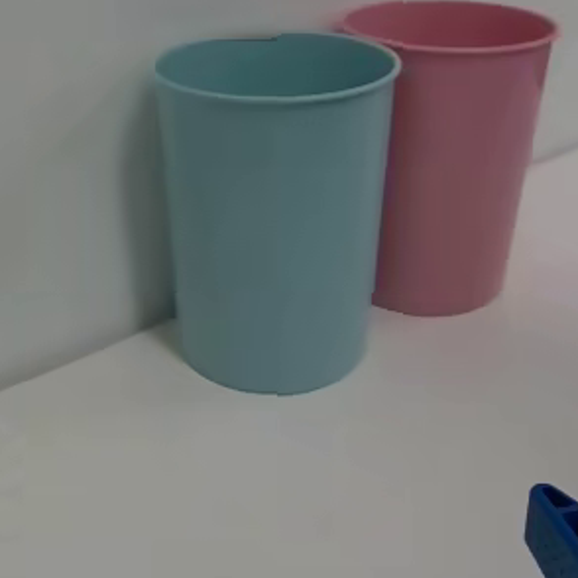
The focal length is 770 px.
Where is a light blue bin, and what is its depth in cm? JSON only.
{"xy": [274, 213], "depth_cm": 48.8}
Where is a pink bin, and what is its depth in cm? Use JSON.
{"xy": [459, 154], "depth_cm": 56.8}
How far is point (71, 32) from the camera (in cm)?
50.3
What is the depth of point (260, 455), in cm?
51.8
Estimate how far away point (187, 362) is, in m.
0.606
